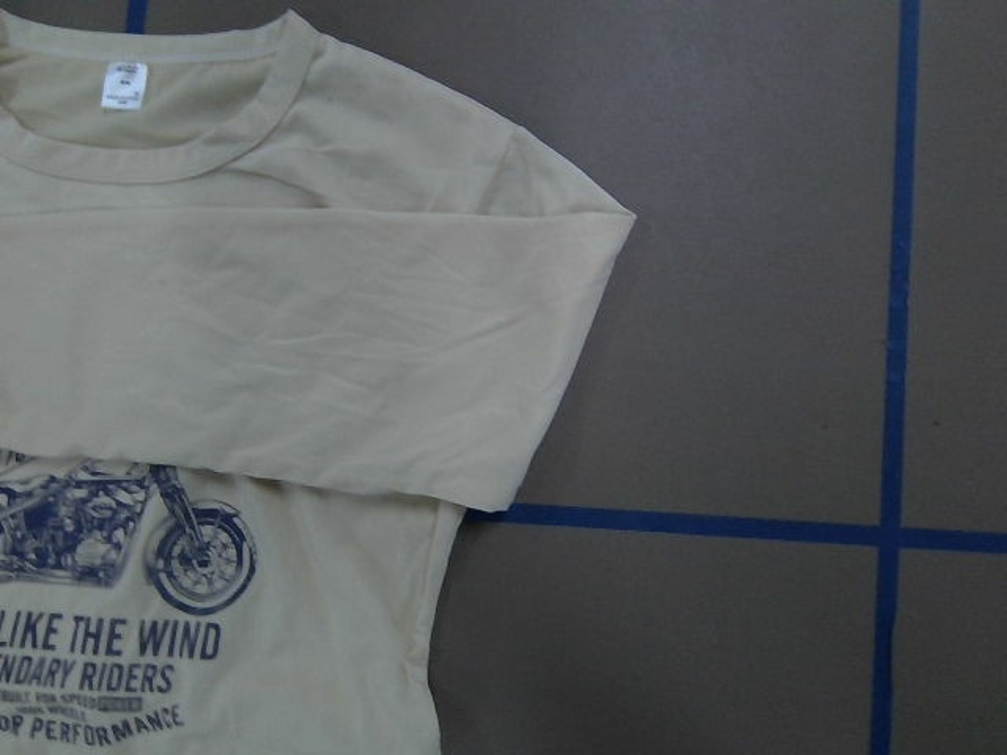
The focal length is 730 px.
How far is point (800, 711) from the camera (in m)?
0.348
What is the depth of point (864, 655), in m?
0.350
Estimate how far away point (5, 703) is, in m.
0.346
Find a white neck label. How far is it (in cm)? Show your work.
Pixel: (123, 90)
Edges: (121, 109), (128, 62)
Apparent size = sqrt((128 - 121)**2 + (109 - 62)**2) = 48 px
Physical size ~ 2.5 cm
Depth = focal length * physical size / apparent size = 730 * 2.5 / 48 = 38.0 cm
